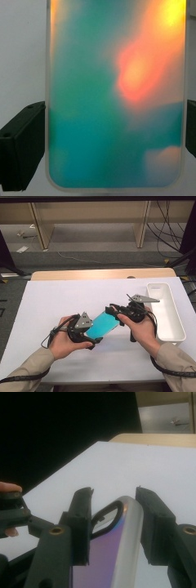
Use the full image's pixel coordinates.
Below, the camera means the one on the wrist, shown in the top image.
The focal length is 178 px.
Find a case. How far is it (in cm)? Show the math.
Position in the image: (115, 102)
Edge pixels: (47, 95), (184, 95)
Size in pixels = 184 − 47 = 137 px
Physical size ≈ 7.1 cm
Depth = focal length × physical size ÷ size in pixels = 178 × 7.1 ÷ 137 = 9.2 cm
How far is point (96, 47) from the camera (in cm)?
8.9
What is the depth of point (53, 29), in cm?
9.0
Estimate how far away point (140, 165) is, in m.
0.092
